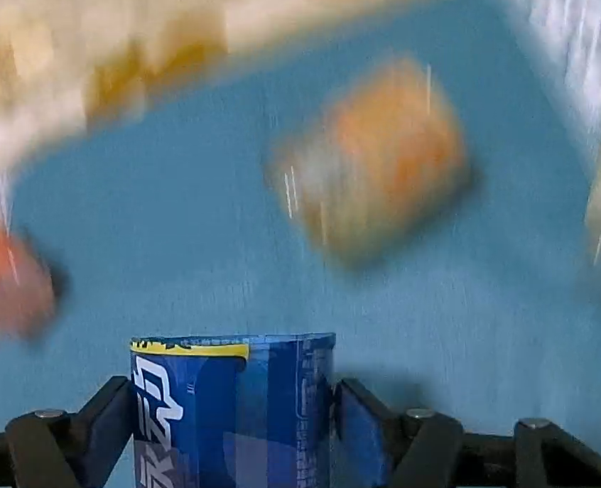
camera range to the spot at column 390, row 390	23 cm.
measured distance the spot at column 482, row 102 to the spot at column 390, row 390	15 cm.
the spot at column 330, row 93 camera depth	28 cm.
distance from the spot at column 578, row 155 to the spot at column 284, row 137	15 cm.
